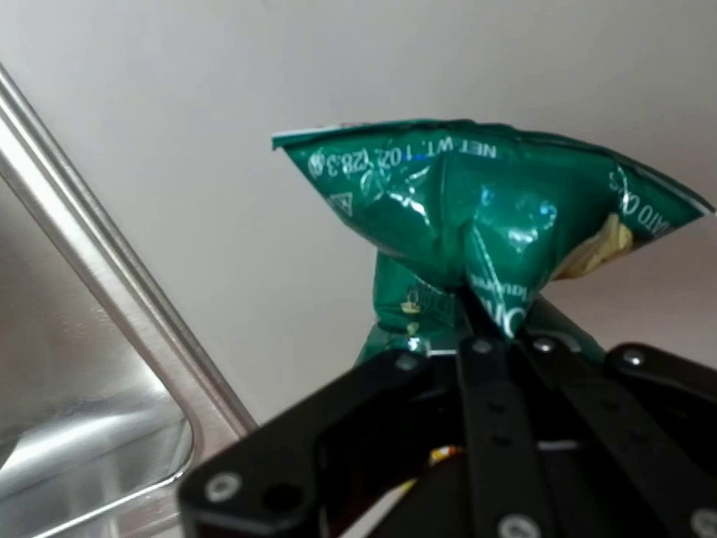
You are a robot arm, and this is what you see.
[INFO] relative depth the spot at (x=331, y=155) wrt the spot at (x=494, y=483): 2.2 inches
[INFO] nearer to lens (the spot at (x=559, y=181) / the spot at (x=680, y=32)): the spot at (x=559, y=181)
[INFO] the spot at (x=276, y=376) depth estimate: 13.7 inches
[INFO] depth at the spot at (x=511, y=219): 5.0 inches
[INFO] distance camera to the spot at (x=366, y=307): 13.0 inches
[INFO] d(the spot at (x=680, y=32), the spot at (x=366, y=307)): 8.9 inches
